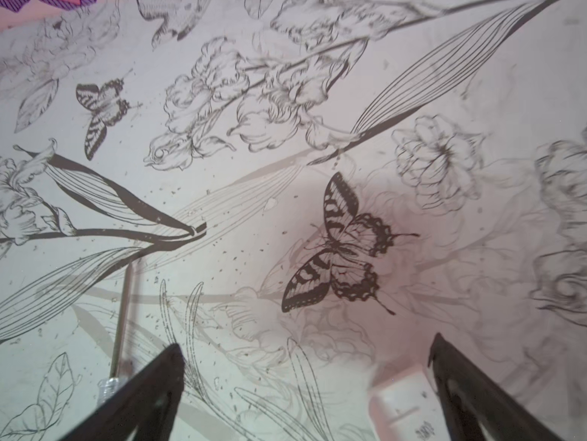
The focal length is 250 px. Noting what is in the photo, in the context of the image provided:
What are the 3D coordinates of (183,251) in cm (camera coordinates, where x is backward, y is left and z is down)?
(-19.2, 8.0, 2.1)

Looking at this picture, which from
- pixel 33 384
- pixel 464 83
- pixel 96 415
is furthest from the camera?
pixel 33 384

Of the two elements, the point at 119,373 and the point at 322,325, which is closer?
the point at 322,325

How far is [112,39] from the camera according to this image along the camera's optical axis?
0.285 m

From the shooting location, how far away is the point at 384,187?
164mm

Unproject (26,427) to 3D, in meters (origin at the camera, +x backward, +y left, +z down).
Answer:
(-0.188, 0.181, 0.131)

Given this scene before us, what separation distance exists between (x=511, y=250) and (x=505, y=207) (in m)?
0.024

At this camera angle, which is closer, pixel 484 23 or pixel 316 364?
pixel 316 364

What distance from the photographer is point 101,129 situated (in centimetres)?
25.0

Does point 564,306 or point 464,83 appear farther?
point 464,83

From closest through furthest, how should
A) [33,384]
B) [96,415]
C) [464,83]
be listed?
[96,415]
[464,83]
[33,384]

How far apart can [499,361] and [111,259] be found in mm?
261

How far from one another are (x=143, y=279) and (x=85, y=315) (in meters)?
0.051

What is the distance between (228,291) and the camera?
0.175 meters

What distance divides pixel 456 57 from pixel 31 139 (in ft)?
1.304

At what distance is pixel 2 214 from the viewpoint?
253mm

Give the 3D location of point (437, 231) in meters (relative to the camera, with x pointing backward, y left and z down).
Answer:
(-0.149, -0.087, 0.006)

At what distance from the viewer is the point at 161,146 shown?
224mm

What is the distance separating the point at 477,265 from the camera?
5.48 inches

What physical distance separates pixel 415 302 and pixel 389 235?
0.126ft

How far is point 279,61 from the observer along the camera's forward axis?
215 mm

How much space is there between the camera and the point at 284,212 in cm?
17.9

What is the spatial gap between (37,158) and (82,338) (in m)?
0.182
